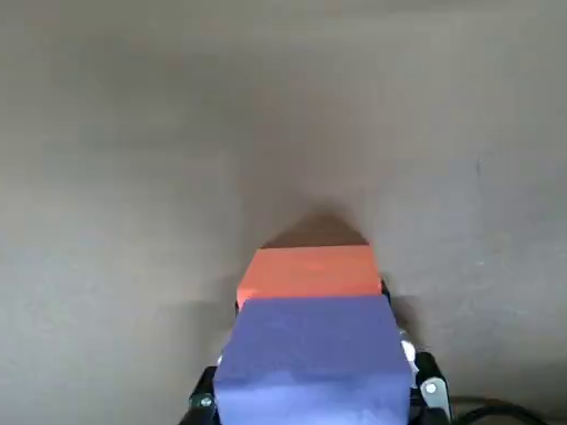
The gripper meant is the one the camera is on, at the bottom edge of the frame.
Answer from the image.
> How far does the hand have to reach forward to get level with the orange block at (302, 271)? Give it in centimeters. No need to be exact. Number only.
5
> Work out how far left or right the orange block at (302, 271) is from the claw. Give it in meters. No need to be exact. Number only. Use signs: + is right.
-0.01
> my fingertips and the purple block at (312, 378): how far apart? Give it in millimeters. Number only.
41
